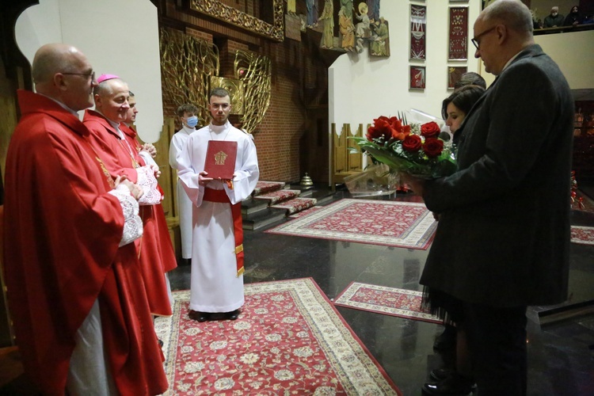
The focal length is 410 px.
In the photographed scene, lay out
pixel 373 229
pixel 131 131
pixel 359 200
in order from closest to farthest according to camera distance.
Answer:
1. pixel 131 131
2. pixel 373 229
3. pixel 359 200

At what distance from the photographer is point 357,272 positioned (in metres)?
4.28

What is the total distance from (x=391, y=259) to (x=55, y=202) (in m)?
3.82

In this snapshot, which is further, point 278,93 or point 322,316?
point 278,93

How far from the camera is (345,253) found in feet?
16.2

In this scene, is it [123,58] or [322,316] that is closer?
[322,316]

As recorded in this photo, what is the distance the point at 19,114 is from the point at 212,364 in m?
2.15

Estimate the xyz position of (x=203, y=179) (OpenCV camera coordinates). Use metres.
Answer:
(-0.68, -0.14, 3.03)

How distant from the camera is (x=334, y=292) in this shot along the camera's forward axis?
12.2 feet

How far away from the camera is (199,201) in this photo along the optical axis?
3.14 meters

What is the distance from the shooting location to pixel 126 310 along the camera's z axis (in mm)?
1661

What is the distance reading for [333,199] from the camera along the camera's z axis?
9016 millimetres

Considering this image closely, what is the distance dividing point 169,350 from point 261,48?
25.1ft

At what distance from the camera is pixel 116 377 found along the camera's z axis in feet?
5.36

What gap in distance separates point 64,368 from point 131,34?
358cm

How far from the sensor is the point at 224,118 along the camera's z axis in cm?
320

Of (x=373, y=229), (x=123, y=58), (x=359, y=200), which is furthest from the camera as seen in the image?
(x=359, y=200)

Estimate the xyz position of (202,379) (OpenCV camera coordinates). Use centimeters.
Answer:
(-55, 105, 239)

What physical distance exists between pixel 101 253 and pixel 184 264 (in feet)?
10.3

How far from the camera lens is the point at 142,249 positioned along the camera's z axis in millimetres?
2385

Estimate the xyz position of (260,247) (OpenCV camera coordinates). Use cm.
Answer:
(-46, 63, 527)

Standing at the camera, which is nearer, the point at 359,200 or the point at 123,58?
the point at 123,58

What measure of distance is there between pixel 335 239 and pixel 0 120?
12.8ft
